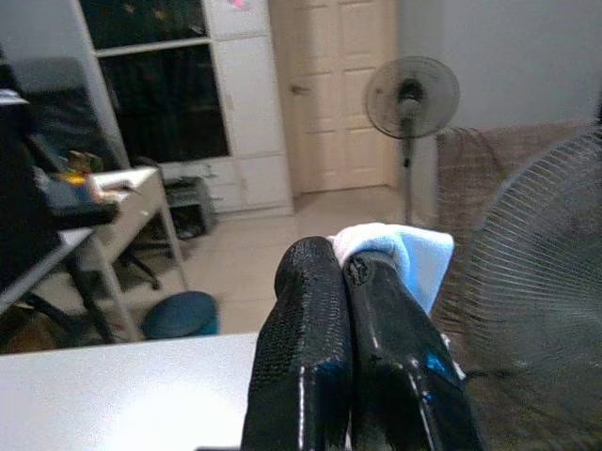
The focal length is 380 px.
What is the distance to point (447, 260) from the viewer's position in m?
0.10

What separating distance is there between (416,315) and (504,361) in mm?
667

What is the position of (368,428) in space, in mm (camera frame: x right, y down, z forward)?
(11, 33, 62)

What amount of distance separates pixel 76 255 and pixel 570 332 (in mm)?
1102

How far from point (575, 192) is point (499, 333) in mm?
239

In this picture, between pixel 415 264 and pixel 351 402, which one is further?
pixel 415 264

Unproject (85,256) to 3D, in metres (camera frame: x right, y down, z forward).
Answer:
(-0.594, 0.083, 1.043)

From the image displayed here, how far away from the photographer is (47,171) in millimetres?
1027

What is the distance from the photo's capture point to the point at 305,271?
0.08 m

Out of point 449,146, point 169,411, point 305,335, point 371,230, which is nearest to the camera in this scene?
point 305,335

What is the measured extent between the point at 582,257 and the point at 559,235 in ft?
0.15

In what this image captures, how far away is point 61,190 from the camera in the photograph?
1017mm

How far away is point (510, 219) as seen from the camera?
557 millimetres

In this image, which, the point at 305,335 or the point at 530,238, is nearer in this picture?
the point at 305,335

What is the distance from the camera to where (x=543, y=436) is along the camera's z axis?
2.216 feet

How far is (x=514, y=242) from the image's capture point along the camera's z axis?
0.56 meters

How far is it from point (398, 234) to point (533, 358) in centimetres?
64.1

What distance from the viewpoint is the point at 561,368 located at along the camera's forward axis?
0.58m

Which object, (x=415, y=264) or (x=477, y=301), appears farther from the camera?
(x=477, y=301)

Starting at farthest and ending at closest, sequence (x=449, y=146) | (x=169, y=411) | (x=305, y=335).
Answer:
(x=449, y=146) > (x=169, y=411) > (x=305, y=335)

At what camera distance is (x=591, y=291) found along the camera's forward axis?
54.4cm

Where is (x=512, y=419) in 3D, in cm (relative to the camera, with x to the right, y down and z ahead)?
(39.0, 35.7, 68.8)
